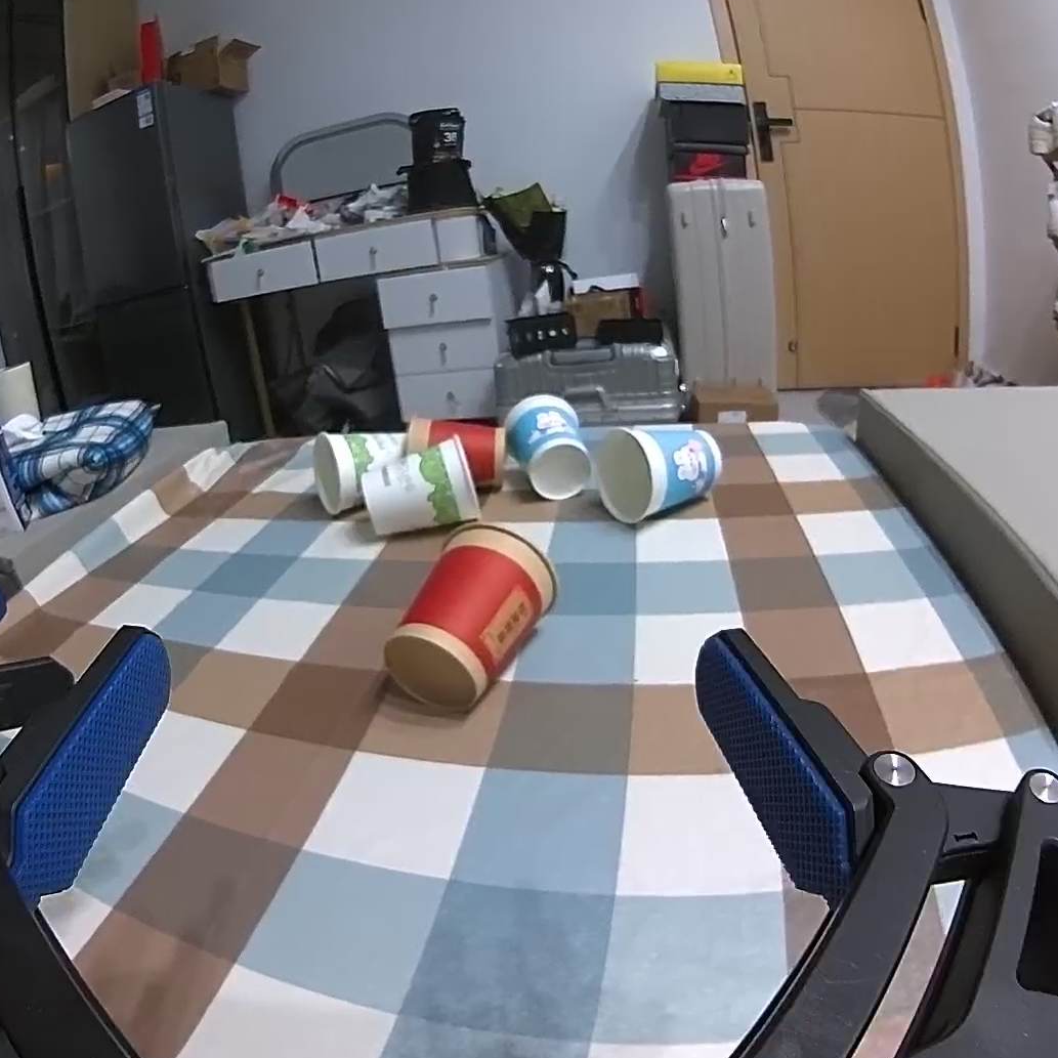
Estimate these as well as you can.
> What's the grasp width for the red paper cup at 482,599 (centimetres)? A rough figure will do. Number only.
6
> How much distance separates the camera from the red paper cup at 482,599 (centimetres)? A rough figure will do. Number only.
30
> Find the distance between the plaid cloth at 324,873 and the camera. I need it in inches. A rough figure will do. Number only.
8
